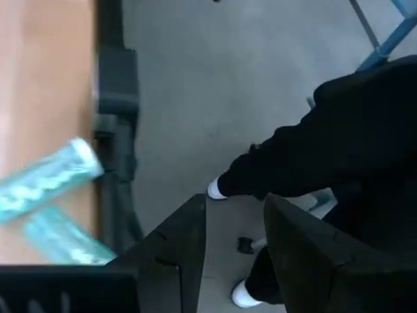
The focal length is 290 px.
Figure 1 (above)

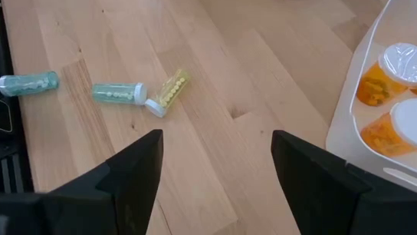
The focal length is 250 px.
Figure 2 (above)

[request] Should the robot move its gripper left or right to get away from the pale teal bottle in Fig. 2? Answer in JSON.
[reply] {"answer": "right"}
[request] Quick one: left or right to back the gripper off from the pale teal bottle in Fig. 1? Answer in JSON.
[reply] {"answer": "right"}
